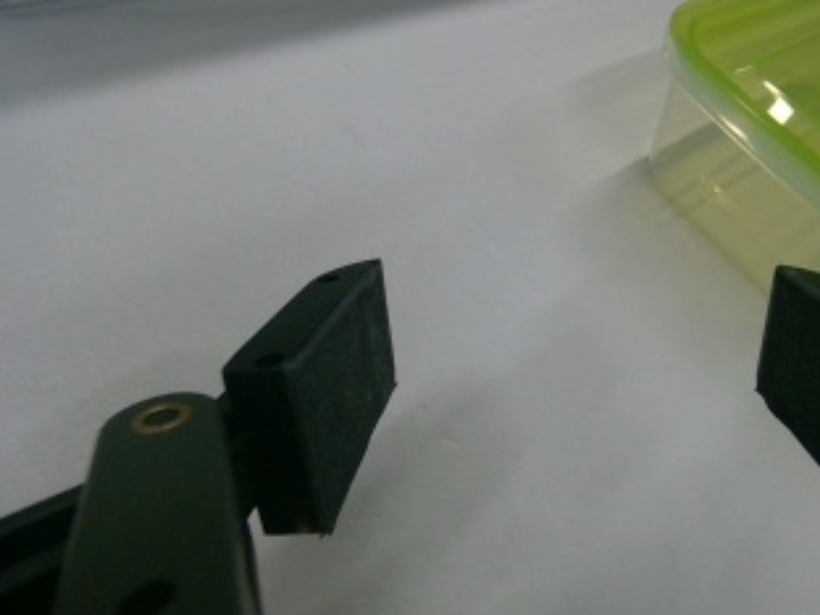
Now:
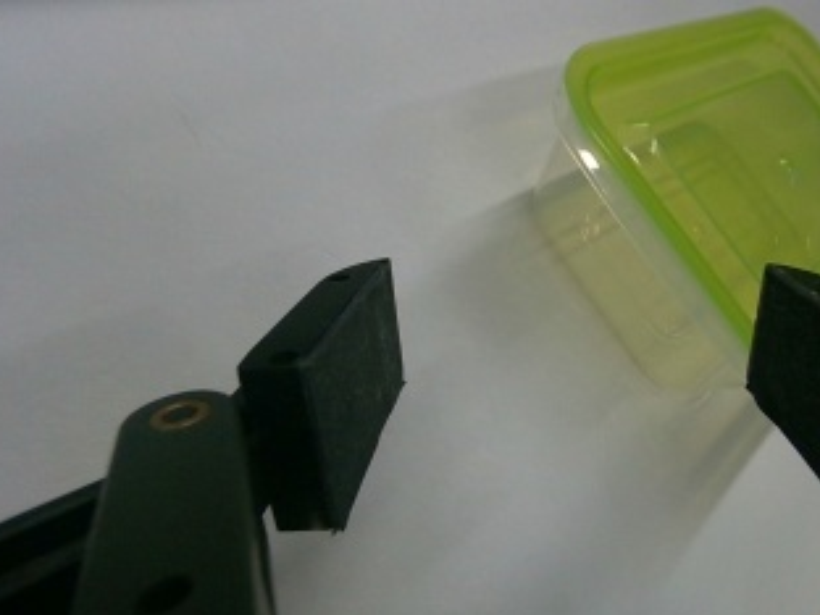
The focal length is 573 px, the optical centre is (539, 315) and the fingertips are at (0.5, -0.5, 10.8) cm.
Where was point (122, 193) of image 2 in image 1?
[301, 194]
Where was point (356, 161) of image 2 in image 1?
[481, 152]
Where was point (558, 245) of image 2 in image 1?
[678, 202]
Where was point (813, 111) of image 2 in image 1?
out of view
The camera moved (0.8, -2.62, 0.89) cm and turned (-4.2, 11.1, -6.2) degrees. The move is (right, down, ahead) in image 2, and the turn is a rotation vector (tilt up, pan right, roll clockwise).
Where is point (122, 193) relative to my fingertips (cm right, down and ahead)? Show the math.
Match in image 1: (301, 194)
Lens distortion: small
With the camera's turn undone = (301, 194) rotated by (4.2, -11.1, 6.2) degrees = (170, 99)
Disparity in y = 99 - 193 = -94 px
Pixels from centre = 99 - 315 = -216 px
Depth = (focal length * move down - pixels from centre * move ahead) / disparity = (573 * (-2.62) - (-216) * 0.89) / (-94) = (-1501.26 - (-192.24)) / (-94) = -1309.02 / (-94) = 13.9 cm
Right of the camera = (x - centre x) * depth / focal length = (122 - 539) * 13.9 / 573 = -10.1 cm
Down from the camera = (y - centre y) * depth / focal length = (193 - 315) * 13.9 / 573 = -3.0 cm
Offset = (right, down, depth) - fingertips = (-10.1, -3.0, 13.9) - (0.5, -0.5, 10.8) = (-10.6, -2.5, 3.1) cm
Would closing now pinch that exact spot? no
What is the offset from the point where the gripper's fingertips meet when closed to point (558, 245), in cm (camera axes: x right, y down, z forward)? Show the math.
Match in image 1: (678, 202)
Lens distortion: small
With the camera's turn undone = (678, 202) rotated by (4.2, -11.1, 6.2) degrees = (579, 171)
Disparity in y = 171 - 245 = -74 px
Pixels from centre = 171 - 315 = -144 px
Depth = (focal length * move down - pixels from centre * move ahead) / disparity = (573 * (-2.62) - (-144) * 0.89) / (-74) = (-1501.26 - (-128.16)) / (-74) = -1373.1 / (-74) = 18.6 cm
Right of the camera = (x - centre x) * depth / focal length = (558 - 539) * 18.6 / 573 = 0.6 cm
Down from the camera = (y - centre y) * depth / focal length = (245 - 315) * 18.6 / 573 = -2.3 cm
Offset = (right, down, depth) - fingertips = (0.6, -2.3, 18.6) - (0.5, -0.5, 10.8) = (0.1, -1.8, 7.8) cm
Would closing now pinch that exact spot? no
